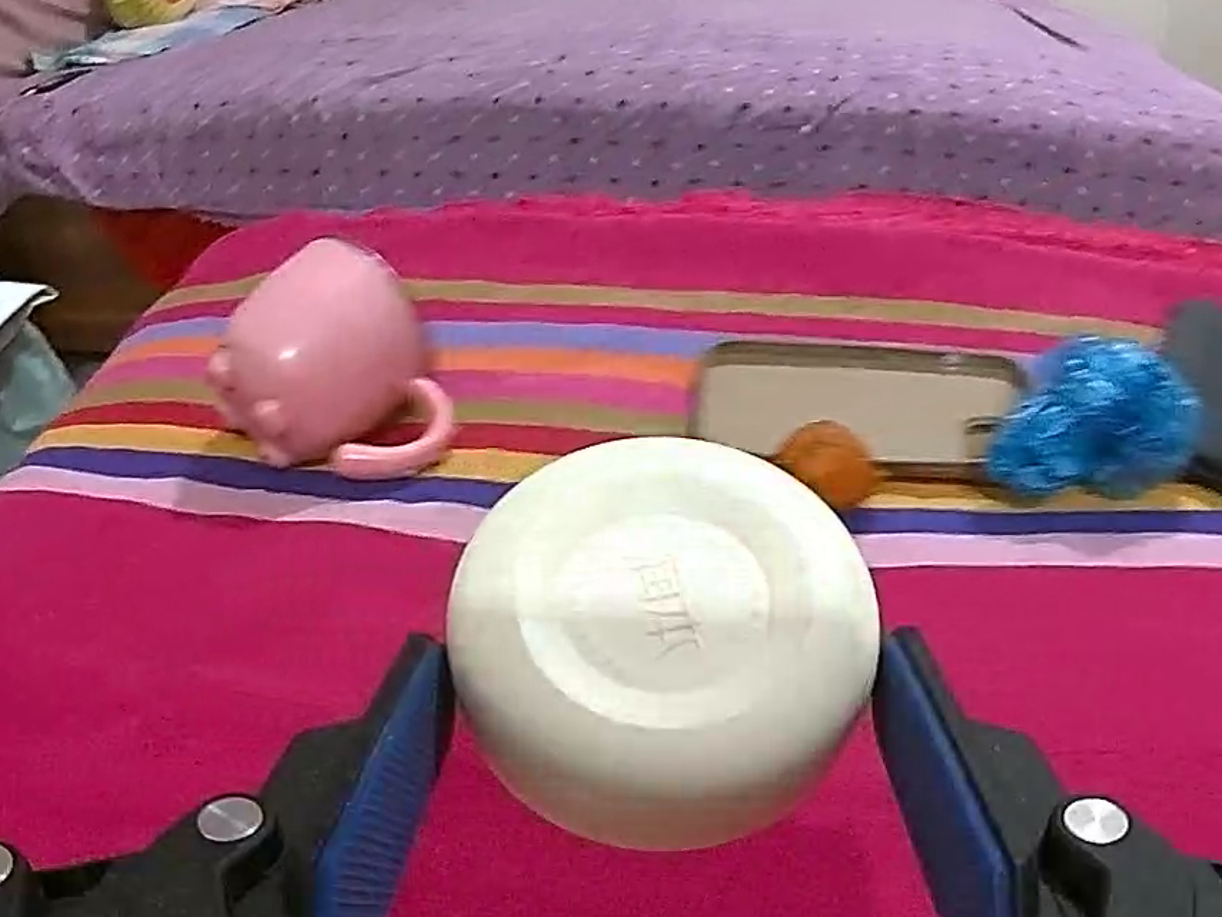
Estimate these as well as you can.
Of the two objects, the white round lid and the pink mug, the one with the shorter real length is the white round lid.
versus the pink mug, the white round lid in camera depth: closer
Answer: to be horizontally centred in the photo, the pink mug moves right.
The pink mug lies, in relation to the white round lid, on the left side of it in the image.
